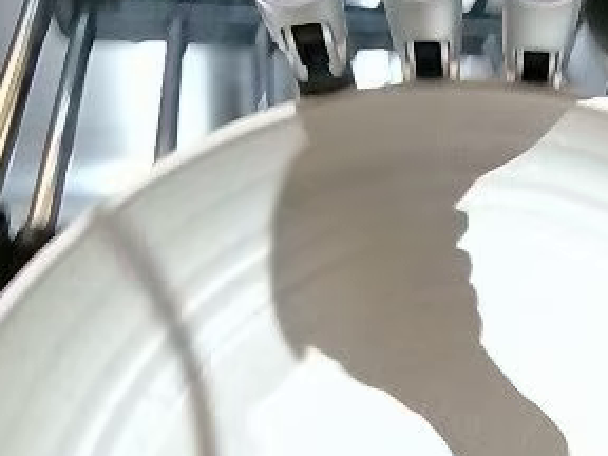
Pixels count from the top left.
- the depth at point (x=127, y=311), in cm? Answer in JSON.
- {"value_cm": 16.5}
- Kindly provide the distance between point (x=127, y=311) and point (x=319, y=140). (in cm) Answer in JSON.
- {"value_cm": 6.0}
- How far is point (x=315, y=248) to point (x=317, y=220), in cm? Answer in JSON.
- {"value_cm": 0.7}
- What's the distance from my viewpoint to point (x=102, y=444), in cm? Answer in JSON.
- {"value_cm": 15.7}
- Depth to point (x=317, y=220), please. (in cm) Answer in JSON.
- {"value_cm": 17.8}
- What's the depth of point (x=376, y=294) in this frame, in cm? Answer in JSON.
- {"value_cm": 17.7}
